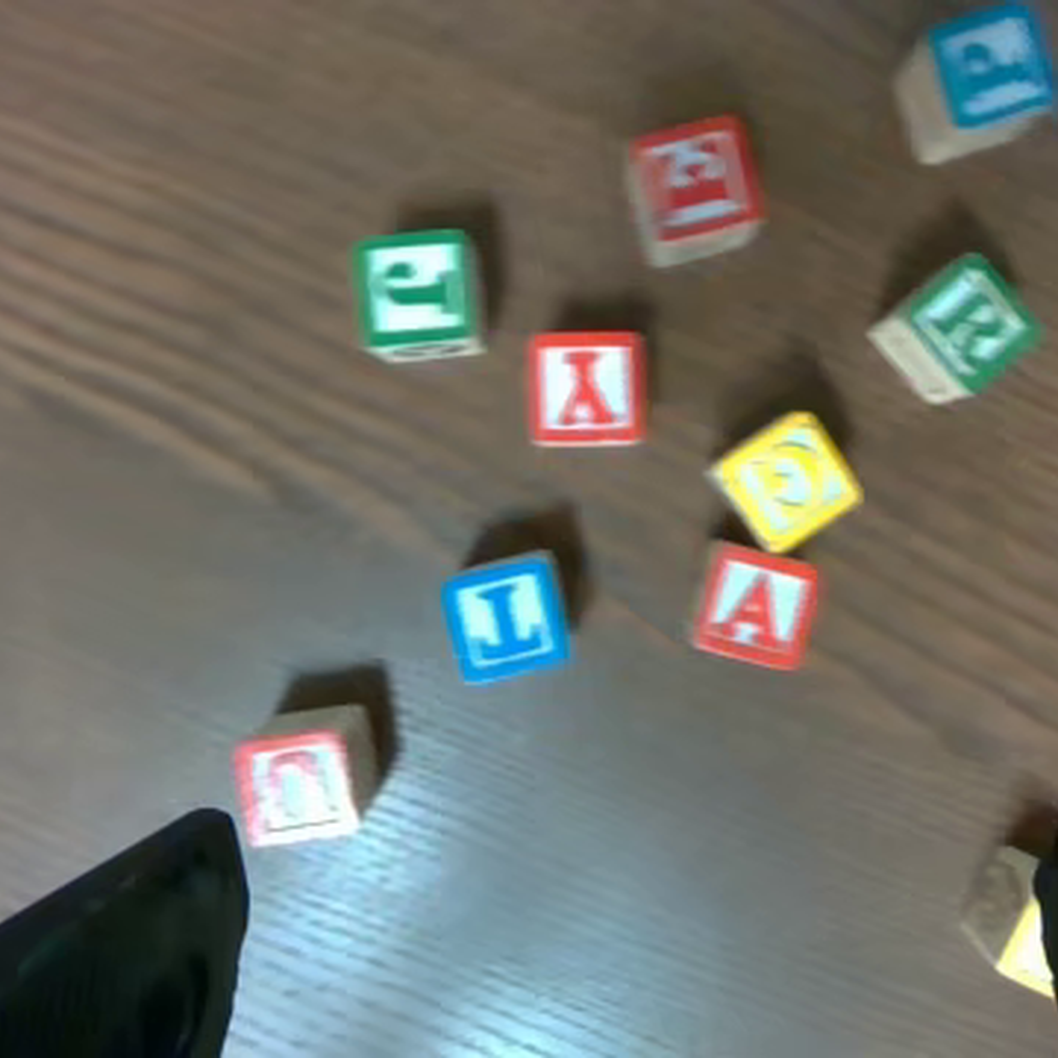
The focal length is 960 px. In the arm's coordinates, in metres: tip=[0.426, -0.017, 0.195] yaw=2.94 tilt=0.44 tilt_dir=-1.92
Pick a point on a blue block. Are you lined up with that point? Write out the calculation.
Blue block: at (506, 627)
Where the gripper would land: (589, 622)
Error right in the image ≈ -0.024 m
Error up in the image ≈ 0.002 m
Image right, in the arm's axes = (cos(yaw), sin(yaw)) = (cos(2.94), sin(2.94)) = (-0.980, 0.200)
Image up, in the arm's axes = (-sin(yaw), cos(yaw)) = (-0.200, -0.980)
Move = error right × image right + error up × image up = -0.024 × (-0.980, 0.200) + 0.002 × (-0.200, -0.980) = (0.023, -0.007) m
New position = tip + move = (0.426, -0.017) + (0.023, -0.007) = (0.449, -0.024) m
Distance to move = √(0.023² + (-0.007)²) = 0.024 m
Lined up (within 0.02 m)? 0.024 ≥ 0.02, so no
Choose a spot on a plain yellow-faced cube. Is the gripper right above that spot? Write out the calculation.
Plain yellow-faced cube: at (783, 474)
Where the gripper would land: (589, 622)
Error right in the image ≈ 0.053 m
Error up in the image ≈ 0.046 m
Image right, in the arm's axes = (cos(yaw), sin(yaw)) = (cos(2.94), sin(2.94)) = (-0.980, 0.200)
Image up, in the arm's axes = (-sin(yaw), cos(yaw)) = (-0.200, -0.980)
Move = error right × image right + error up × image up = 0.053 × (-0.980, 0.200) + 0.046 × (-0.200, -0.980) = (-0.061, -0.034) m
New position = tip + move = (0.426, -0.017) + (-0.061, -0.034) = (0.365, -0.051) m
Distance to move = √((-0.061)² + (-0.034)²) = 0.070 m
Lined up (within 0.02 m)? 0.070 ≥ 0.02, so no
